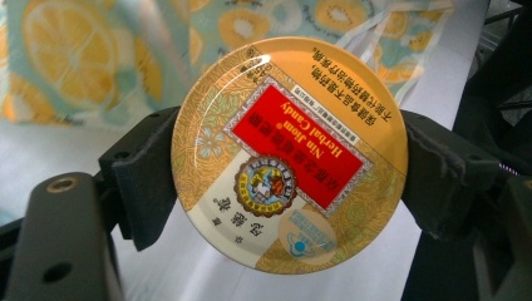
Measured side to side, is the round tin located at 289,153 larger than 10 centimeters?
No
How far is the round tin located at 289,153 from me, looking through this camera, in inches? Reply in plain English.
Looking through the camera, the round tin located at 289,153 is about 3.1 inches away.
